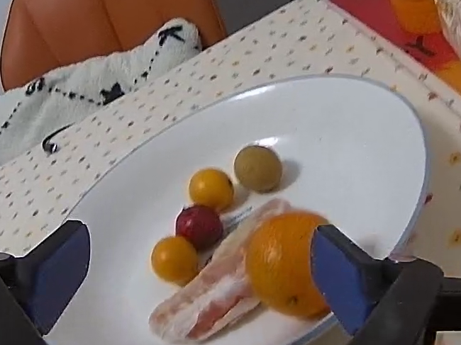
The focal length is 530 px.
Q1. Tell me whether the red fruit at pixel 196,224 is left or right of the larger orange at pixel 279,252 in the image.
A1. left

Q2. Which way must the larger orange at pixel 279,252 move to reach the small orange fruit at pixel 176,262, left or right?
A2. left

Q3. Judging by the photo, is the white plate at pixel 350,140 more to the left or more to the right than the brown-green fruit at pixel 254,166?
A3. right

Q4. If the gripper picked up the larger orange at pixel 279,252, would it bring it closer to the camera or farther from the camera to place it at the brown-green fruit at pixel 254,166?
A4. farther

